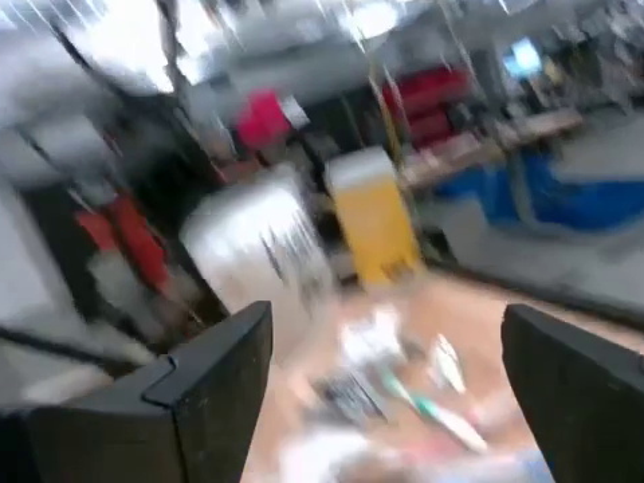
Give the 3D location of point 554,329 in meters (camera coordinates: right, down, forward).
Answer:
(0.046, 0.018, 0.084)

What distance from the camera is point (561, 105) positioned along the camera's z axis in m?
4.644

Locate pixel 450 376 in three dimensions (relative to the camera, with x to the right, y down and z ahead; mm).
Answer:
(128, 135, 426)

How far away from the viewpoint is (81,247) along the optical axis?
392.2 cm

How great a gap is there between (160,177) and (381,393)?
0.990ft

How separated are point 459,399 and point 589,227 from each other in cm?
306.6

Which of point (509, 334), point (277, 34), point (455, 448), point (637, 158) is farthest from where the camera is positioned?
point (277, 34)

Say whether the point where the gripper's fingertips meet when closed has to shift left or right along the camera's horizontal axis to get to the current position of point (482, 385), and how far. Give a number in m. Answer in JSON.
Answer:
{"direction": "right", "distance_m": 0.135}

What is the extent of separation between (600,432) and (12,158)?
16.402 feet

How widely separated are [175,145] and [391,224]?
17.25 inches

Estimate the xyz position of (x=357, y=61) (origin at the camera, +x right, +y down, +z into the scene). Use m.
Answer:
(0.373, -1.874, 4.487)

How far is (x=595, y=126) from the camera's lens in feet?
15.928

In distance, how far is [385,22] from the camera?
14.714ft

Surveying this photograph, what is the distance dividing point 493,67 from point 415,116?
1213mm

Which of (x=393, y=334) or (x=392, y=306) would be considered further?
(x=392, y=306)

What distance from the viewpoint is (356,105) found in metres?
4.437

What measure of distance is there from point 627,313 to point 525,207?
308.3cm

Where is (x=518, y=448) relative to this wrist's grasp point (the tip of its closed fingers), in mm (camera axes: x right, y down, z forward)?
(130, 135, 204)

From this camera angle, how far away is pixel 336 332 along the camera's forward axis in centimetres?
63.0

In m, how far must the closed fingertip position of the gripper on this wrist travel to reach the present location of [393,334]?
0.395

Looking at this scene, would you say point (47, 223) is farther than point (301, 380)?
Yes

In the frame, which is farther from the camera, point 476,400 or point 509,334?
point 476,400

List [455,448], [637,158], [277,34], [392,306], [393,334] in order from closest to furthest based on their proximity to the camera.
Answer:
1. [455,448]
2. [393,334]
3. [392,306]
4. [637,158]
5. [277,34]

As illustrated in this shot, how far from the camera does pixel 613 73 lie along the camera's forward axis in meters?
4.611

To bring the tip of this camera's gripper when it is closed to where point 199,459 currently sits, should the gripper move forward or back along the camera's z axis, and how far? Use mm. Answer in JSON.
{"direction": "back", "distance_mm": 42}

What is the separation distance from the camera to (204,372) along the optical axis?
0.069 metres

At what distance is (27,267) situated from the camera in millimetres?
4393
